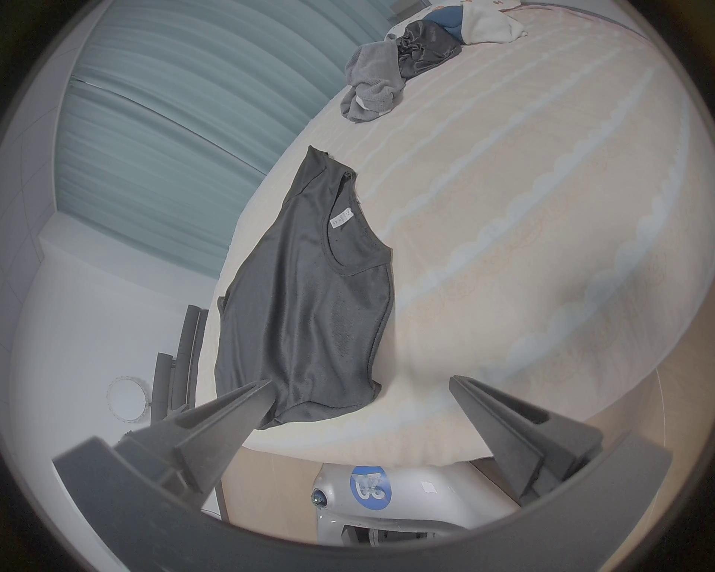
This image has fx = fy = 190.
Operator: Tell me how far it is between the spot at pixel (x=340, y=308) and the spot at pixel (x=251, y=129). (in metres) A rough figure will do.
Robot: 1.63 metres
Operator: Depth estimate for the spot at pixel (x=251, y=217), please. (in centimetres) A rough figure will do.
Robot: 82 centimetres
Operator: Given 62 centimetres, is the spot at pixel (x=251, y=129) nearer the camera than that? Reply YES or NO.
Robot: NO
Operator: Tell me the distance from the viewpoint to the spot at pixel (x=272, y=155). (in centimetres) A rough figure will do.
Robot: 126 centimetres
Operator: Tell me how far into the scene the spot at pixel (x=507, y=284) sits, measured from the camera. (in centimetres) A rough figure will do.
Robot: 10 centimetres
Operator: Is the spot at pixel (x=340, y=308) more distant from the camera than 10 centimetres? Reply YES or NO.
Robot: YES
